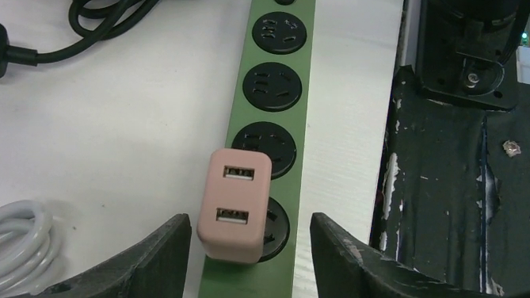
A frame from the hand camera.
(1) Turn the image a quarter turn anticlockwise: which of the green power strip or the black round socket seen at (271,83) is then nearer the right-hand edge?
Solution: the green power strip
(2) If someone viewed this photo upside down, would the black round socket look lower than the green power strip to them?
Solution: yes
